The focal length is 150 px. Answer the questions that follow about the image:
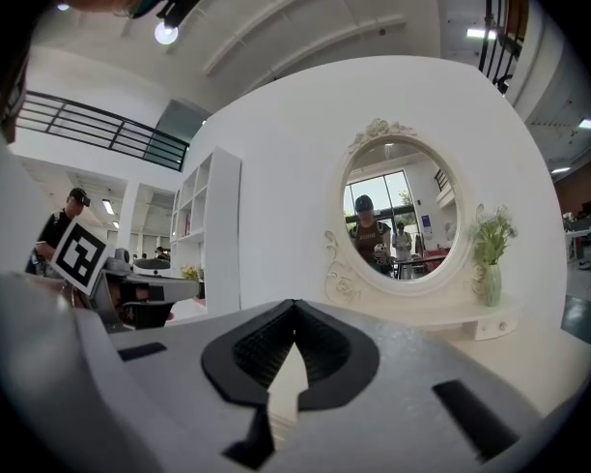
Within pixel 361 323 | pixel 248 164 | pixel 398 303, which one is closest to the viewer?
pixel 361 323

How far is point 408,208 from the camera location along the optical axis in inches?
17.66

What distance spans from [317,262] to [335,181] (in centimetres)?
37.2

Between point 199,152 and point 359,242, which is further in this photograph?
point 199,152

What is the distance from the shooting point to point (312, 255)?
2.240 ft

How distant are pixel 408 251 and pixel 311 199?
479 millimetres

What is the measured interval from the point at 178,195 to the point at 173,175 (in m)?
1.578

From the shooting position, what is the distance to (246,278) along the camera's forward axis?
91.9cm

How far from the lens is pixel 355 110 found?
1.927ft

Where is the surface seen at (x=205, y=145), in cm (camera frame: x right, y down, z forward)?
(-138.4, -137.4, 176.7)

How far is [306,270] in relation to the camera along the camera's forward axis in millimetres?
692

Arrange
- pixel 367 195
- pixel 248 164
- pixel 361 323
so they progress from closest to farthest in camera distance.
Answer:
pixel 361 323 < pixel 367 195 < pixel 248 164

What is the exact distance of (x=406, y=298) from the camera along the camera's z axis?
41.4 centimetres

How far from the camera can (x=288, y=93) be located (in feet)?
2.923

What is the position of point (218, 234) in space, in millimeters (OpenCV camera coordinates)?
(-496, -9, 873)

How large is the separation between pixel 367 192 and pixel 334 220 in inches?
6.94

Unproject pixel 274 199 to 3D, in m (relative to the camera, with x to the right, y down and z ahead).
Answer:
(-0.124, -0.219, 0.842)

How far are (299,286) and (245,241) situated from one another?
19.27 inches

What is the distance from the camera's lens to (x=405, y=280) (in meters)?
0.430

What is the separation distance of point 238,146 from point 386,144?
1.240 m

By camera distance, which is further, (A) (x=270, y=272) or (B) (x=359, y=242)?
(A) (x=270, y=272)

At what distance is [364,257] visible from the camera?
0.513 meters
